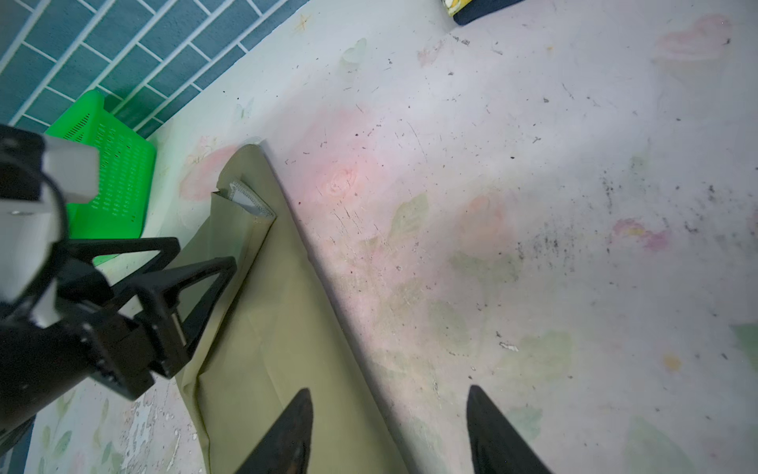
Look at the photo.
- Estimate how far the cloth seen at x=272, y=348 sits to the left or right of the gripper tips. (in cm) Use signs: + is right.
= -11.1
- If the hand keeps moving straight where it points, how far until the fingertips are level with the cloth seen at x=272, y=348 (cm)?
= 13.2
